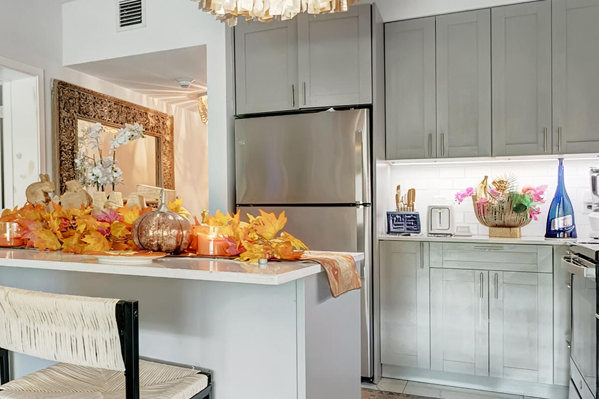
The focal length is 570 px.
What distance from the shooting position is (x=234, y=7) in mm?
2375

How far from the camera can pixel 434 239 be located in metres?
3.81

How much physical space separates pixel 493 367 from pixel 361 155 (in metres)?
1.50

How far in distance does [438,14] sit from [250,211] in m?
1.80

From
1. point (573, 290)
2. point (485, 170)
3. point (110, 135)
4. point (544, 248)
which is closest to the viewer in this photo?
point (573, 290)

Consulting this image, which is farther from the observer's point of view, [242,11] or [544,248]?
[544,248]

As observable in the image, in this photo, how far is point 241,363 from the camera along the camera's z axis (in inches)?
62.6

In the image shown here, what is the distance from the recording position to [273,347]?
1.56 m

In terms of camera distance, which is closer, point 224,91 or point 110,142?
point 224,91

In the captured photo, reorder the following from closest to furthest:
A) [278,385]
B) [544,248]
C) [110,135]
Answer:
[278,385] < [544,248] < [110,135]

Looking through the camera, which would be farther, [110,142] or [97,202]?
[110,142]

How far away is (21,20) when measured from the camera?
404 cm

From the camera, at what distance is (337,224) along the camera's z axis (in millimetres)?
3857

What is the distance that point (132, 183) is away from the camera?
18.9 ft

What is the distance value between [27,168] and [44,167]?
0.45 ft

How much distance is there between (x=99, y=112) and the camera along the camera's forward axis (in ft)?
16.2

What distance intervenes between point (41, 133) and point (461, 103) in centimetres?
300

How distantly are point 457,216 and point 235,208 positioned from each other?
154 centimetres

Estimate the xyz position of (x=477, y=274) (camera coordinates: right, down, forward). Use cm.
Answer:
(101, 46, 378)

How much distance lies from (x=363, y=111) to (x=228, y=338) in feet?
8.37

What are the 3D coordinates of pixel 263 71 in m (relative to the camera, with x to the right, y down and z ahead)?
(-0.29, -0.92, 4.17)

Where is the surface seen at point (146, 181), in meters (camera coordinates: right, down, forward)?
(-1.70, -0.20, 6.08)

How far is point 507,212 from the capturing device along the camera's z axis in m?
4.00
